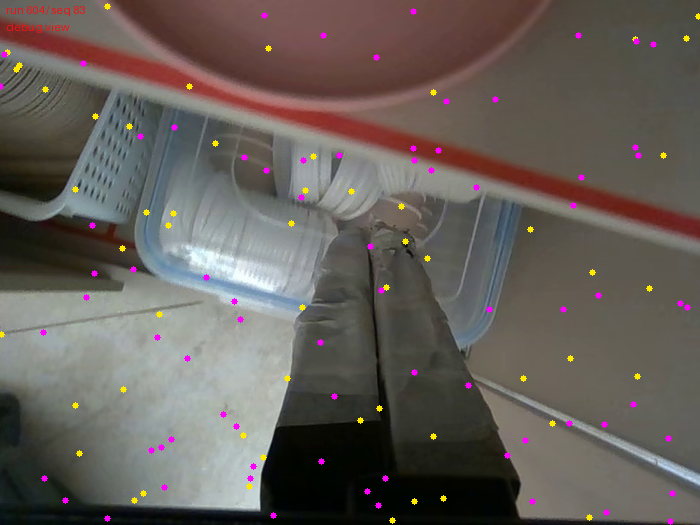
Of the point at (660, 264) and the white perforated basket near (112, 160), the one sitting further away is the white perforated basket near (112, 160).
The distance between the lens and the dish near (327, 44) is 19.0cm.
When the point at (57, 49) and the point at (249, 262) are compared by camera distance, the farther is the point at (249, 262).
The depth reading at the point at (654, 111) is 21.1cm.
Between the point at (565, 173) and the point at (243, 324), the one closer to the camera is the point at (565, 173).
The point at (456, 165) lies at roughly 19.9cm from the camera.
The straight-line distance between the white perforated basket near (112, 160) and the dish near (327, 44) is 34.7cm.
